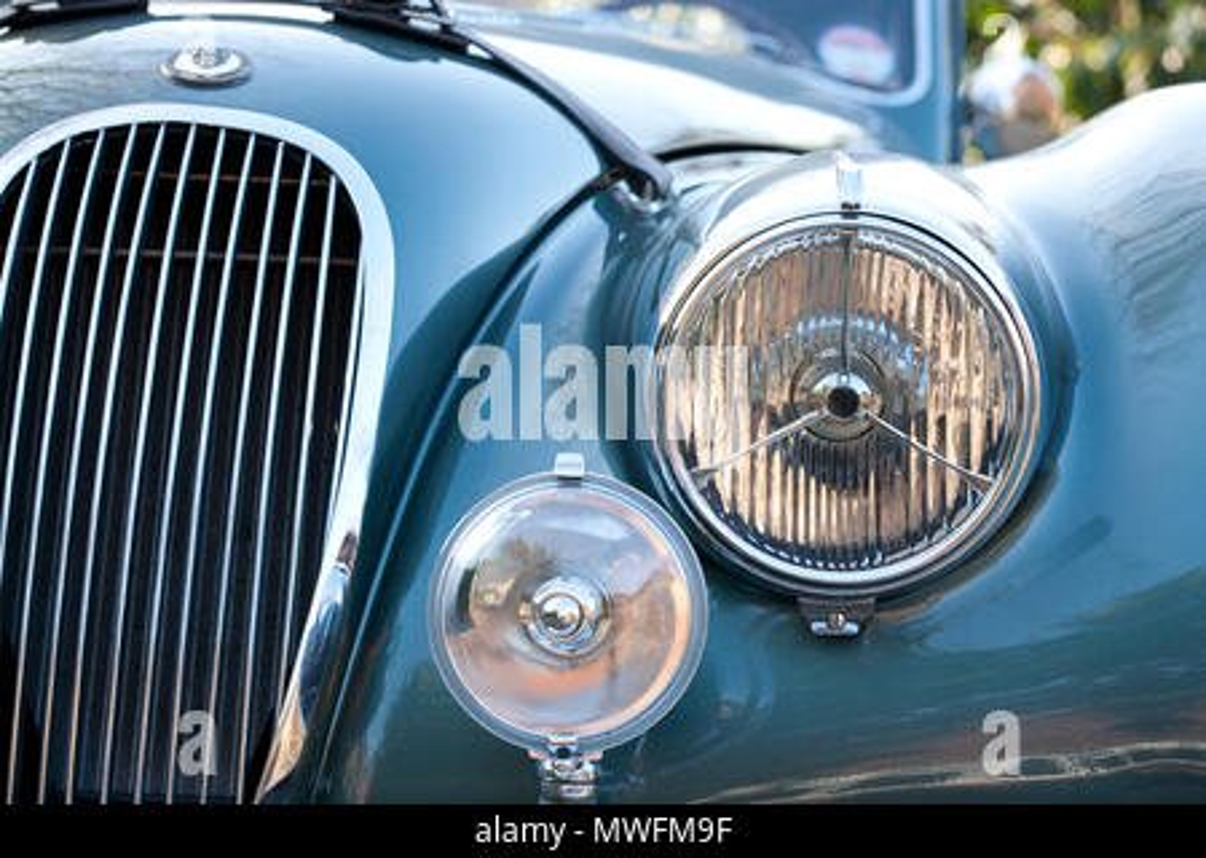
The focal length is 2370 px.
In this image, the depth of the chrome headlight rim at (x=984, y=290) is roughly 1.21 metres.
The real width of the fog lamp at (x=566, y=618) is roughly 0.14 metres.
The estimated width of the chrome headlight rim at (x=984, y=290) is 0.21 metres.
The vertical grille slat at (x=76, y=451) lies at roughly 1.26 metres from the camera.
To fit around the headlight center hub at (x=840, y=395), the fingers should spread 0.05 metres.
